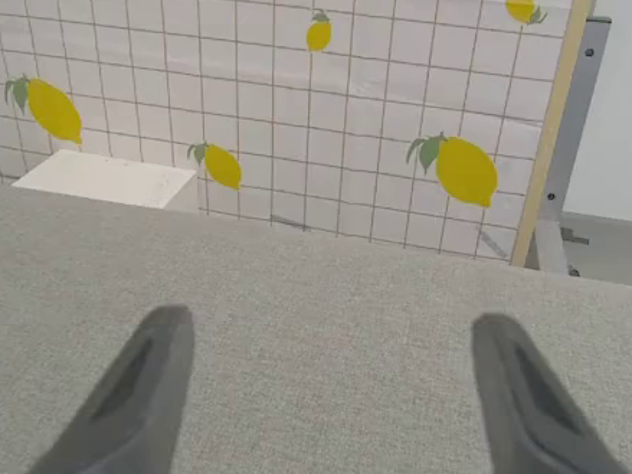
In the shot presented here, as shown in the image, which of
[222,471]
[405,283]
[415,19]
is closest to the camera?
[222,471]

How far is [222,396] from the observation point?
31.8 centimetres

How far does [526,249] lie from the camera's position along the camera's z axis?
3.102ft

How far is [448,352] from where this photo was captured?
0.36 meters

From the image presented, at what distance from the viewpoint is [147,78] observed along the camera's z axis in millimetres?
973

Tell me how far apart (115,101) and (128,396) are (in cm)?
96.3

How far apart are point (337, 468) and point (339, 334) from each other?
9.1 cm

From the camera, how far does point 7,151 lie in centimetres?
109.5

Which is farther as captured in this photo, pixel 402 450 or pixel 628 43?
pixel 628 43

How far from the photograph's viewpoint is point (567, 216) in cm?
110.0

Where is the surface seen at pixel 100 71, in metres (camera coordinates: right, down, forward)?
(-0.297, -0.228, 0.986)

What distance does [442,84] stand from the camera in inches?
34.54

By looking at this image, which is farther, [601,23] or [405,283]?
[601,23]

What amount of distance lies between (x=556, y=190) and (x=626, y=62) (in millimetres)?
193

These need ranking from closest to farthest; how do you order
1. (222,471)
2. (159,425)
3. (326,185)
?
1. (159,425)
2. (222,471)
3. (326,185)

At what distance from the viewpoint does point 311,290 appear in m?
0.40

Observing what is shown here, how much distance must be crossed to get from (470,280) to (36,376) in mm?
247

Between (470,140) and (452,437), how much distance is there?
646 mm

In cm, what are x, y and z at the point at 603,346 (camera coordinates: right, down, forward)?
(15.2, 5.8, 37.3)

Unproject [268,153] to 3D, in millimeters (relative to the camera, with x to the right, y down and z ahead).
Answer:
(-64, -114, 984)

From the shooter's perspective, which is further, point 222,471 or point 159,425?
point 222,471

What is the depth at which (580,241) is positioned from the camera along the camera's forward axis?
3.658 ft
